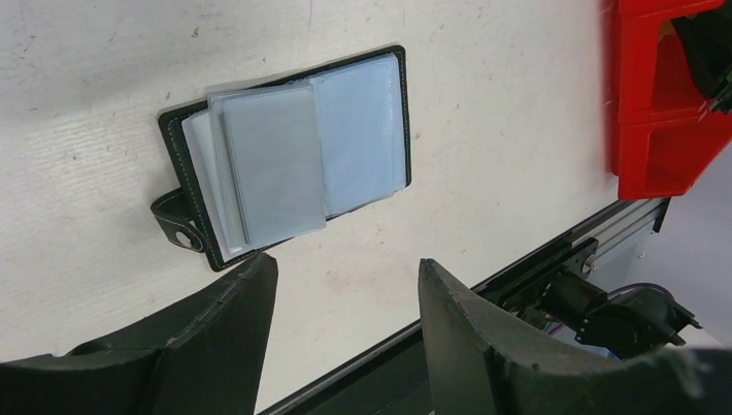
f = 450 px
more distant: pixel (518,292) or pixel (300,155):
Pixel (518,292).
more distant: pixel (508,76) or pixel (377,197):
Pixel (508,76).
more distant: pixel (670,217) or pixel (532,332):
Pixel (670,217).
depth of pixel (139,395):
0.060 metres.
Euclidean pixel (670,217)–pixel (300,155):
0.705 metres.
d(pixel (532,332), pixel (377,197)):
0.241 metres.
